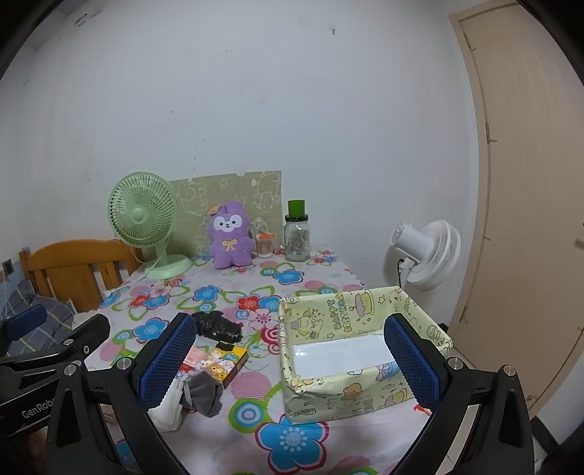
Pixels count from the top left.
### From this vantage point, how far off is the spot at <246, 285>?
About 22.6in

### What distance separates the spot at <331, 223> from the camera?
About 33.3in

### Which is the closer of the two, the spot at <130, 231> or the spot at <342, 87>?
The spot at <130, 231>

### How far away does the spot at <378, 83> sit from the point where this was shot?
About 26.6in

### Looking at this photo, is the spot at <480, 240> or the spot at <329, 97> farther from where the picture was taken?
The spot at <480, 240>

